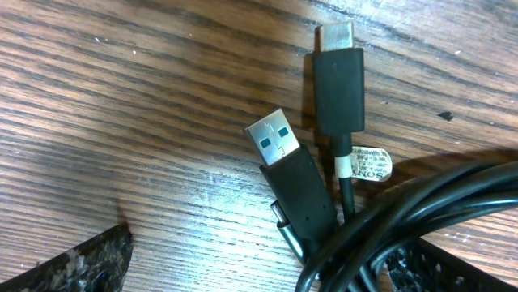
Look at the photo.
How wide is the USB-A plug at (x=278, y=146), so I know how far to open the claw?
The USB-A plug at (x=278, y=146) is approximately 12 mm in width.

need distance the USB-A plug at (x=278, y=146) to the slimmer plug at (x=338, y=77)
The direct distance between the USB-A plug at (x=278, y=146) and the slimmer plug at (x=338, y=77) works out to 25 mm.

